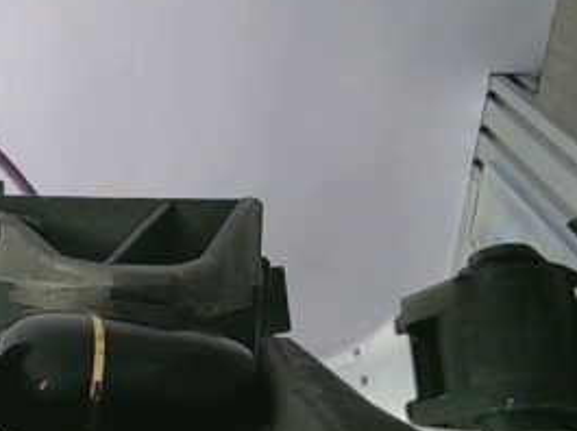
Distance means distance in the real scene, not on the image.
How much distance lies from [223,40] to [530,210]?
0.849 ft

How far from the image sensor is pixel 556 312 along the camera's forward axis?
0.411 metres

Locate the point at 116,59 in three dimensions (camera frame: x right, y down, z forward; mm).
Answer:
(-133, -121, 654)

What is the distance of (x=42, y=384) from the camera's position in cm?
12.0

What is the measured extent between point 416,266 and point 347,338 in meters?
0.095

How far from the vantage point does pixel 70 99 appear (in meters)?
0.660

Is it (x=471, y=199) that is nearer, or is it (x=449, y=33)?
(x=449, y=33)

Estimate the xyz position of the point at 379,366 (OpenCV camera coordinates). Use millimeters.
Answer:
(47, 80, 462)

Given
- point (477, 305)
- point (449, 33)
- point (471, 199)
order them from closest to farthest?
point (477, 305), point (449, 33), point (471, 199)

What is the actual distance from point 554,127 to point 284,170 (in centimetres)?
21.2

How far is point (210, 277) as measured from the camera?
15.9 cm

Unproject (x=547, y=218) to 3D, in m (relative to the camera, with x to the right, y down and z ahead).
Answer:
(0.176, 0.003, 0.630)

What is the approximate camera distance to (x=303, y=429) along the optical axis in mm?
102

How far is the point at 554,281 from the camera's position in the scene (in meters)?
0.418

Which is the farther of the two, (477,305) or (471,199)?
(471,199)

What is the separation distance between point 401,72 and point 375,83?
2.2 cm

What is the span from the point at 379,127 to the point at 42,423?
622mm

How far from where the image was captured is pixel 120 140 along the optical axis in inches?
27.01

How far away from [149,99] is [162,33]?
0.176 ft

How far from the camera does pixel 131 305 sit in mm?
152

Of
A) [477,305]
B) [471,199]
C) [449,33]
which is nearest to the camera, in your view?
[477,305]

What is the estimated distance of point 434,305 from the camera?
0.435 metres
